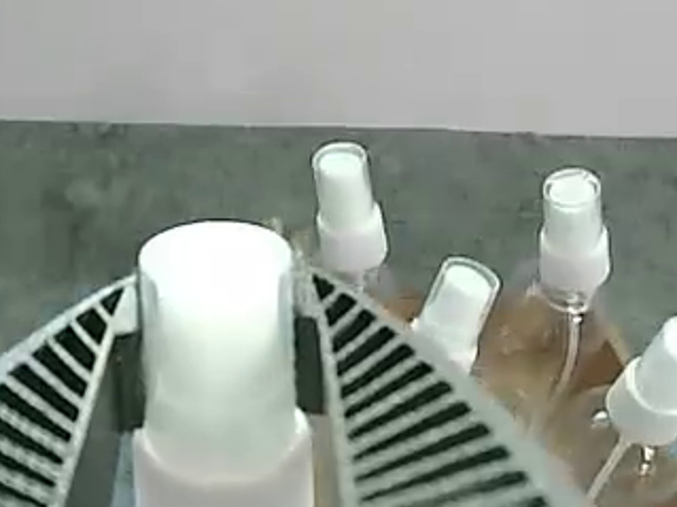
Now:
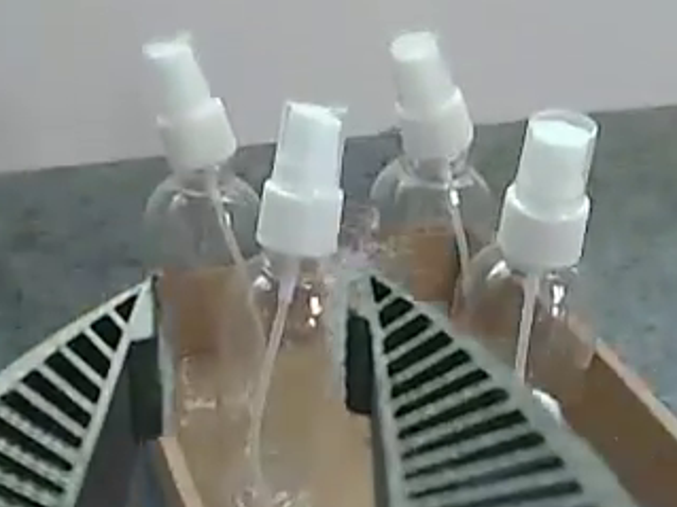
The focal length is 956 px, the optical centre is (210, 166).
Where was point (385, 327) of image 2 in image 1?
on the gripper
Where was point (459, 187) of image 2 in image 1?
[583, 312]
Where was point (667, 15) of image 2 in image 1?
out of view
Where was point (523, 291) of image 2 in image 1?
[618, 439]
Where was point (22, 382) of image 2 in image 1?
on the gripper
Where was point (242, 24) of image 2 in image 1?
[403, 28]
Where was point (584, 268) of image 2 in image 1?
out of view
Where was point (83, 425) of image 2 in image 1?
on the gripper
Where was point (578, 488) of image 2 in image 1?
on the gripper
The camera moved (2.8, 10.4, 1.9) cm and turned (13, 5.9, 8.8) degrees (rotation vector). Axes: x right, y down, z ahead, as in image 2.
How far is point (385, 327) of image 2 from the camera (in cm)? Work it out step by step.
Match in image 1: it moves with the camera, so can't triangulate
Estimated depth ≈ 12.2 cm
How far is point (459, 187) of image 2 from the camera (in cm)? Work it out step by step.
Match in image 1: (583, 312)
Lens distortion: small
With the camera's turn undone = (583, 312) rotated by (-13, -5.9, -8.8) degrees = (525, 481)
Shift in y = 481 − 187 = 294 px
Pixels from centre = 481 − 166 = 315 px
Depth = (focal length × move down − pixels from centre × move ahead) ÷ shift = (956 × 10.4 − 315 × 1.9) ÷ 294 = (9942.4 − 598.5) ÷ 294 = 9343.9 ÷ 294 = 31.8 cm
